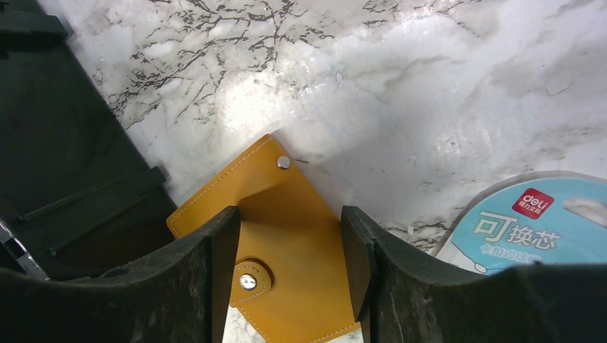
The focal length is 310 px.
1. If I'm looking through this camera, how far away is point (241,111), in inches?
I'd say 6.0 inches.
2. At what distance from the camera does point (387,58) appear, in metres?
Depth: 0.128 metres.
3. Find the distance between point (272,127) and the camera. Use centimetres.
Looks like 15.2 centimetres.
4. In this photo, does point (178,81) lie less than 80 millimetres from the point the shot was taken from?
No.
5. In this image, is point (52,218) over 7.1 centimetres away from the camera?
Yes.
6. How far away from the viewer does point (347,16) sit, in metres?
0.127 metres, roughly.
